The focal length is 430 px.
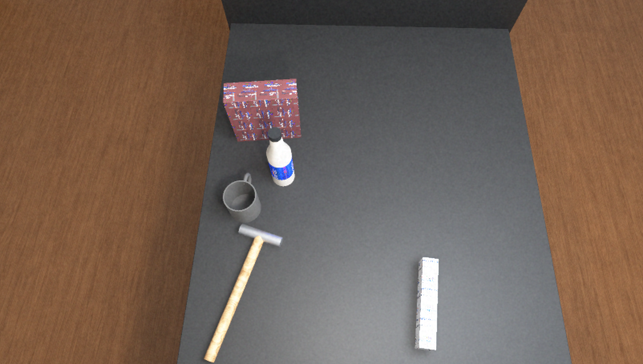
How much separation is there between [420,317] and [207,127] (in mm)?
1472

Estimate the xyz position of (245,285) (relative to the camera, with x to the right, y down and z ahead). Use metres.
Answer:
(-0.183, 0.248, 1.026)

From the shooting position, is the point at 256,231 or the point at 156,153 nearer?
the point at 256,231

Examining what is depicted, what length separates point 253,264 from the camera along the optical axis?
1.044 m

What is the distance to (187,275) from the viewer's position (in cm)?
178.4

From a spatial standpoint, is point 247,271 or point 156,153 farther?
point 156,153

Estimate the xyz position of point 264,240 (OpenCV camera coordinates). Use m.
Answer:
(-0.143, 0.147, 1.064)

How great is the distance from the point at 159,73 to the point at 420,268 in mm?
1773

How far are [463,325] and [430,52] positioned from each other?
2.640 feet

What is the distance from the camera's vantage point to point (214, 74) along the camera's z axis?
2200mm

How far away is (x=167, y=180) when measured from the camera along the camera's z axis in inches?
77.14

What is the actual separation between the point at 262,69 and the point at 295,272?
63.1cm

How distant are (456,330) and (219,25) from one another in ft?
6.582

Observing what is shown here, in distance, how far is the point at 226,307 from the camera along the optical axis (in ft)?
3.268

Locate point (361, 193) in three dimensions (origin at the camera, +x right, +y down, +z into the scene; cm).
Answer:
(10.5, 3.1, 113.5)

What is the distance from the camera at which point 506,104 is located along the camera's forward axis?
1245 mm

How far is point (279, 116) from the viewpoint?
1.097 metres

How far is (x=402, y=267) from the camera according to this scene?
1055 mm

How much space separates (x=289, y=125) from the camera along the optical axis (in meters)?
1.140

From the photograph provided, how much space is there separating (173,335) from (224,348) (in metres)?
0.825
